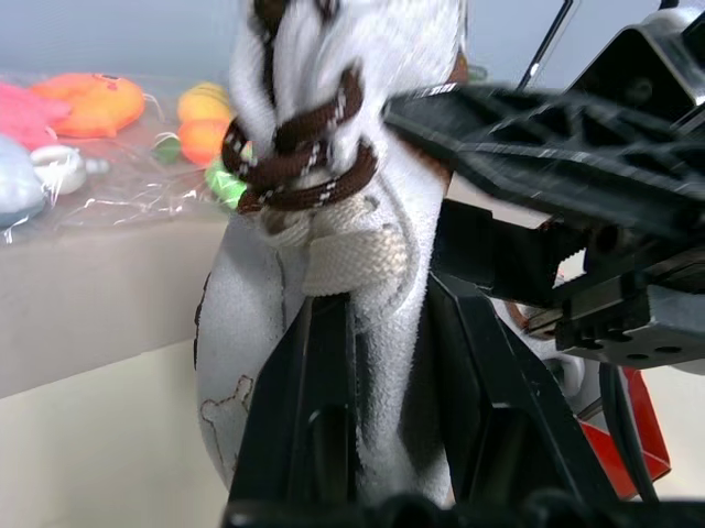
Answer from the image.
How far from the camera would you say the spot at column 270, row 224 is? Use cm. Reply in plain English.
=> The spot at column 270, row 224 is at a depth of 8.4 centimetres.
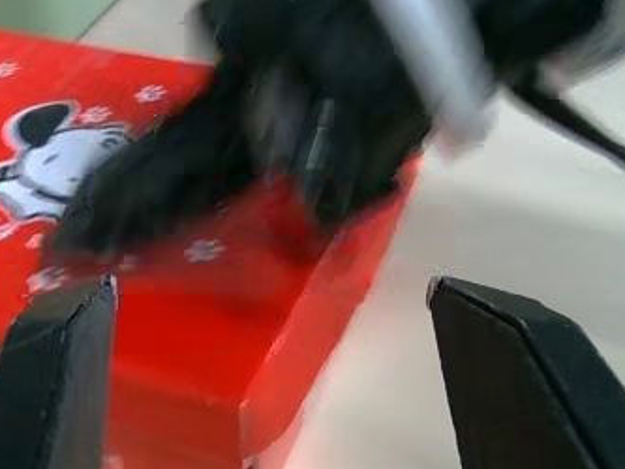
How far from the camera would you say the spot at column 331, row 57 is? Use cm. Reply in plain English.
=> The spot at column 331, row 57 is at a depth of 16.7 centimetres.
